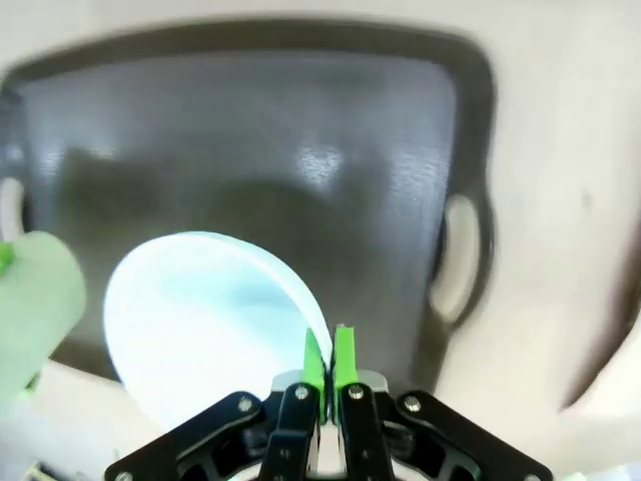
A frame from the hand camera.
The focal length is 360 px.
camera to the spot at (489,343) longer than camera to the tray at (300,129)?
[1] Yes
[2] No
1
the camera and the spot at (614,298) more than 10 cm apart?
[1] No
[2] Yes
2
